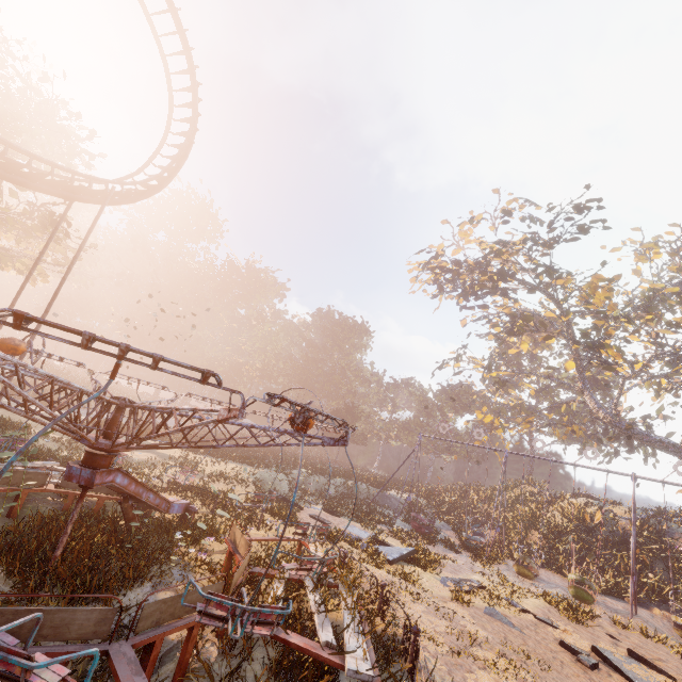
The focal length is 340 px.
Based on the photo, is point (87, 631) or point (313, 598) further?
point (313, 598)

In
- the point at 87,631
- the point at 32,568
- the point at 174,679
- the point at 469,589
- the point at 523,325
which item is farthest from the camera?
the point at 523,325

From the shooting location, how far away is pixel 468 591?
12.6 metres

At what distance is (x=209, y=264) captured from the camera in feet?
220

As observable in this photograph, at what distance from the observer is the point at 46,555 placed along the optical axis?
21.2 feet

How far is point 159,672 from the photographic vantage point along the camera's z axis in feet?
17.3

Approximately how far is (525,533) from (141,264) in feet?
216

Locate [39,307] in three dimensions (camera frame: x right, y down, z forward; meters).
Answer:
(-47.92, -5.34, 54.28)

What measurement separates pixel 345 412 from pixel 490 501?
2117 cm

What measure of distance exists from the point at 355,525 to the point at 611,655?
11387 mm

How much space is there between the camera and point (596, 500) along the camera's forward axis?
90.0 ft

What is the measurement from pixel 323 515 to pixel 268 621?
16480 mm

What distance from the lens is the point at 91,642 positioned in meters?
5.22

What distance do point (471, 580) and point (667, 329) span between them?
2279 cm

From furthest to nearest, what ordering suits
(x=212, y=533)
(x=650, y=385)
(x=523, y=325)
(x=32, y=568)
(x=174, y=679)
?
(x=650, y=385) > (x=523, y=325) > (x=212, y=533) > (x=32, y=568) > (x=174, y=679)

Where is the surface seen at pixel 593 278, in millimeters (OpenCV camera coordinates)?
(20093, -4970, 27188)

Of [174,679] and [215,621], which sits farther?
[174,679]

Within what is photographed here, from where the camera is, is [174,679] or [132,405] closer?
[174,679]

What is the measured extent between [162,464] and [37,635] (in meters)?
16.3

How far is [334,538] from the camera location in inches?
512

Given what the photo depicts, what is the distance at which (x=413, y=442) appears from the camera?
2360 inches

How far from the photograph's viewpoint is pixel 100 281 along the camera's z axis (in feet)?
202

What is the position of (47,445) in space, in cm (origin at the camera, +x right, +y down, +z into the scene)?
(-1269, 454, 1474)
